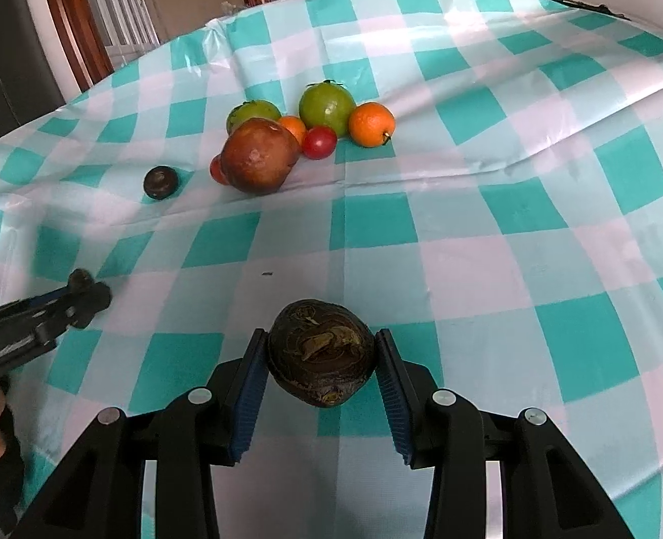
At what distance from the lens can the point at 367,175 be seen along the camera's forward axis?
0.25m

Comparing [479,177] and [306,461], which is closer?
[306,461]

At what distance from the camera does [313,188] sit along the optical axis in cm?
25.2

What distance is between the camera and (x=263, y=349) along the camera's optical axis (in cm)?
10.9

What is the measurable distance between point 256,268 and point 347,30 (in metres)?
0.31

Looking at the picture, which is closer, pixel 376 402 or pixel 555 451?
pixel 555 451

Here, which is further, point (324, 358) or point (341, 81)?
point (341, 81)

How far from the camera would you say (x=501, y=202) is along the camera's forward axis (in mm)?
199

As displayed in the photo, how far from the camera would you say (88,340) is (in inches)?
7.22

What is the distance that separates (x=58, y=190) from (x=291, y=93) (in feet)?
0.99

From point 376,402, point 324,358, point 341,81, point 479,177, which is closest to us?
point 324,358

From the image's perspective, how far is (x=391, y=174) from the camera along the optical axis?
24.6cm

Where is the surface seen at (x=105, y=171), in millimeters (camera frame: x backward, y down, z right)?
(-280, -113, -264)

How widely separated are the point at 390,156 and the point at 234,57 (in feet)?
0.84

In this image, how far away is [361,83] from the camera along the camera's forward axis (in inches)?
12.56

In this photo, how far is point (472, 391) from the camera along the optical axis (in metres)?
0.12

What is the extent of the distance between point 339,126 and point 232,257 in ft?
0.56

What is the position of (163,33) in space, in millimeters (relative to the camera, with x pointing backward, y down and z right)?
(-2218, -2498, -1761)

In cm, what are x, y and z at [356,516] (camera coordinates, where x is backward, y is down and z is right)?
(-9.5, 9.9, 1.1)

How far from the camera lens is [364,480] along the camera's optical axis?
0.11m

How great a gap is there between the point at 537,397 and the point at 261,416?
12.8 centimetres

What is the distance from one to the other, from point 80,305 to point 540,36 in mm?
511

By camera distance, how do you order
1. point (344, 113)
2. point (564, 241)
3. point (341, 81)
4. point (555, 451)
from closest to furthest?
point (555, 451) → point (564, 241) → point (344, 113) → point (341, 81)
